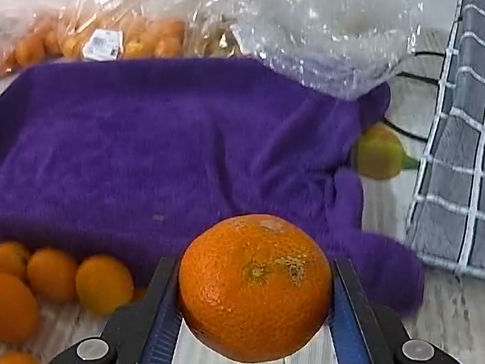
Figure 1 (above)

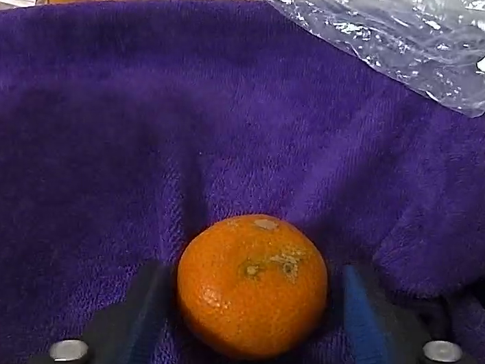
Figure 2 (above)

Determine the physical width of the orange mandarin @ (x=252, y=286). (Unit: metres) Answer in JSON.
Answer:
{"result_m": 0.040}
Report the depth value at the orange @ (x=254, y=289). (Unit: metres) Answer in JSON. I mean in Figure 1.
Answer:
{"result_m": 0.099}
